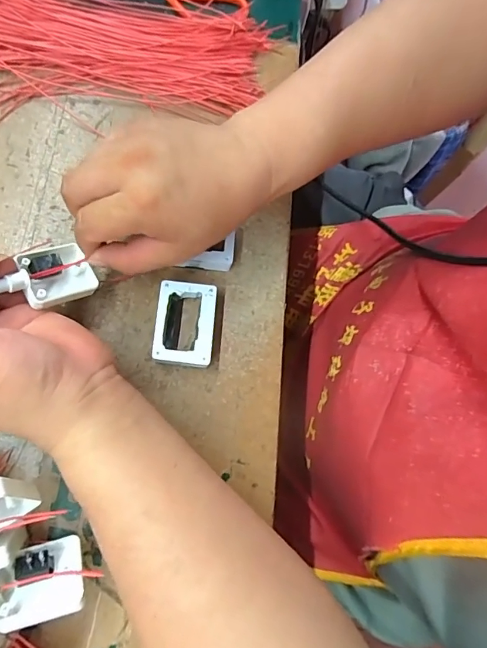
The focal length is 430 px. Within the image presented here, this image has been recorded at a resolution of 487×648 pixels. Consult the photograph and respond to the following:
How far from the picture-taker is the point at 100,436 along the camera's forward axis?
0.214 m

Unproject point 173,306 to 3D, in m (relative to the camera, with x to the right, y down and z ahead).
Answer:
(-0.052, -0.013, 0.297)

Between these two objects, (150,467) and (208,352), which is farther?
(208,352)

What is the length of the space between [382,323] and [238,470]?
0.477 ft

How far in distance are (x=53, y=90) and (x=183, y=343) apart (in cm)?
23.9

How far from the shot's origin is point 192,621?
19.9 centimetres

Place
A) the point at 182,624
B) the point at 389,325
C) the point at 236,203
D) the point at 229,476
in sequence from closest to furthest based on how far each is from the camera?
the point at 182,624 < the point at 236,203 < the point at 229,476 < the point at 389,325

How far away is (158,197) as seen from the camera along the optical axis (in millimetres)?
228

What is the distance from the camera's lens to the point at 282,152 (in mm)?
260

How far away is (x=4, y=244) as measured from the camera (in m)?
0.294

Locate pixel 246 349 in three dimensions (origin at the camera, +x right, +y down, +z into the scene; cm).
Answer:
(-0.2, 1.7, 31.1)

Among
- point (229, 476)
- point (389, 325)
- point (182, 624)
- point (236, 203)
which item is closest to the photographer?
point (182, 624)

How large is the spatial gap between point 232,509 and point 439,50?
291 millimetres

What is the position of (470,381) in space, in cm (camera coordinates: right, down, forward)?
(12.5, 3.2, 27.9)

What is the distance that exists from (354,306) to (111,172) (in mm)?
236

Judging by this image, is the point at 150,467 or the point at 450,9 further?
the point at 450,9

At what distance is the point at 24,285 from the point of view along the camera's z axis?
0.792 feet

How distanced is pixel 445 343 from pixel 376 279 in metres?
0.100

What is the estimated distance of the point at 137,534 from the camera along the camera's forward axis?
0.206 metres

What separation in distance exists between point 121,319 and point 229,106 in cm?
19.8

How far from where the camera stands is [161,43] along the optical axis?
352 mm

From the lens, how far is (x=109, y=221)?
9.13 inches
